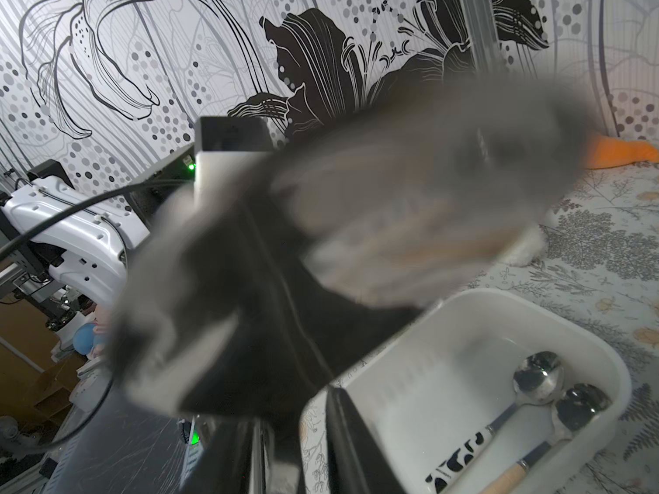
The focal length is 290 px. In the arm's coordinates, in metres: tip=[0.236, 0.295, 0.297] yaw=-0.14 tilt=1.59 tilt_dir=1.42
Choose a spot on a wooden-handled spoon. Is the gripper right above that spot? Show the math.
Wooden-handled spoon: pixel (580, 405)
Where the gripper would land: below the image
Error right in the image ≈ 0.154 m
Error up in the image ≈ 0.110 m
Image right, in the arm's axes = (cos(yaw), sin(yaw)) = (cos(-0.14), sin(-0.14)) = (0.990, -0.140)
Image up, in the arm's axes = (-sin(yaw), cos(yaw)) = (0.140, 0.990)
Move = error right × image right + error up × image up = 0.154 × (0.990, -0.140) + 0.110 × (0.140, 0.990) = (0.168, 0.087) m
New position = tip + move = (0.236, 0.295) + (0.168, 0.087) = (0.404, 0.382) m
Distance to move = √(0.168² + 0.087²) = 0.189 m
Lined up (within 0.02 m)? 0.189 ≥ 0.02, so no
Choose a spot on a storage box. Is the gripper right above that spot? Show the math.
Storage box: pixel (464, 301)
Where the gripper would land: below the image
Error right in the image ≈ 0.123 m
Error up in the image ≈ 0.225 m
Image right, in the arm's axes = (cos(yaw), sin(yaw)) = (cos(-0.14), sin(-0.14)) = (0.990, -0.140)
Image up, in the arm's axes = (-sin(yaw), cos(yaw)) = (0.140, 0.990)
Move = error right × image right + error up × image up = 0.123 × (0.990, -0.140) + 0.225 × (0.140, 0.990) = (0.153, 0.206) m
New position = tip + move = (0.236, 0.295) + (0.153, 0.206) = (0.389, 0.501) m
Distance to move = √(0.153² + 0.206²) = 0.257 m
Lined up (within 0.02 m)? 0.257 ≥ 0.02, so no
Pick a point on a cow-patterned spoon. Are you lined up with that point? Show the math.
Cow-patterned spoon: pixel (539, 377)
Where the gripper would land: below the image
Error right in the image ≈ 0.144 m
Error up in the image ≈ 0.142 m
Image right, in the arm's axes = (cos(yaw), sin(yaw)) = (cos(-0.14), sin(-0.14)) = (0.990, -0.140)
Image up, in the arm's axes = (-sin(yaw), cos(yaw)) = (0.140, 0.990)
Move = error right × image right + error up × image up = 0.144 × (0.990, -0.140) + 0.142 × (0.140, 0.990) = (0.162, 0.120) m
New position = tip + move = (0.236, 0.295) + (0.162, 0.120) = (0.398, 0.415) m
Distance to move = √(0.162² + 0.120²) = 0.202 m
Lined up (within 0.02 m)? 0.202 ≥ 0.02, so no
